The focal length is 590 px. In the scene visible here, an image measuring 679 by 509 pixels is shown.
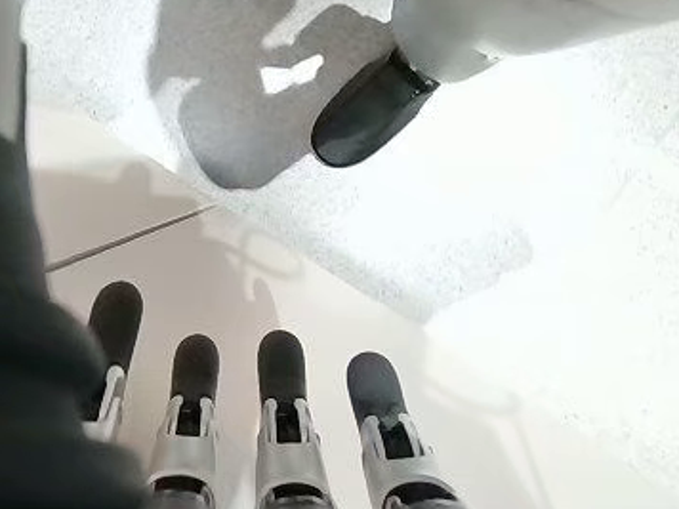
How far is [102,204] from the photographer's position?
26.9cm

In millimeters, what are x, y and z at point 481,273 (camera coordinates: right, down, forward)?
(133, 18, 636)

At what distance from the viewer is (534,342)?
0.651 m

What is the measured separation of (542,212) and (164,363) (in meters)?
0.515

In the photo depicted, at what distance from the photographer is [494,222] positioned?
62.7cm

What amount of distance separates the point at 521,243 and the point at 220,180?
0.980ft

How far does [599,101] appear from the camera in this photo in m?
0.613

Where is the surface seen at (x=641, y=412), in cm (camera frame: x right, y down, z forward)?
(27.9, 15.1, 66.7)

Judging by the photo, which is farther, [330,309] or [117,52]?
[117,52]

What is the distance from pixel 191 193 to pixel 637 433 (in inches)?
19.67

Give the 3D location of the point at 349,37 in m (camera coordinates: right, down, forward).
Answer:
(0.008, -0.209, 0.587)

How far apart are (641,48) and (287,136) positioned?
1.041 feet

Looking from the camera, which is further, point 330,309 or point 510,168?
point 510,168

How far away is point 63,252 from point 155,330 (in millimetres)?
43

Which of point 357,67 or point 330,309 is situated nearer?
point 330,309

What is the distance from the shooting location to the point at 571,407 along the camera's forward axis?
66.5 centimetres

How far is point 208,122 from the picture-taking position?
59.2 cm

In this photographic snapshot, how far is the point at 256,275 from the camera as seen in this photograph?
344 mm

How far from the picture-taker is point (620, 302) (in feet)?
2.122

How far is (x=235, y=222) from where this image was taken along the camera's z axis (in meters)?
0.465

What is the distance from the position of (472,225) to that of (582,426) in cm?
22.7
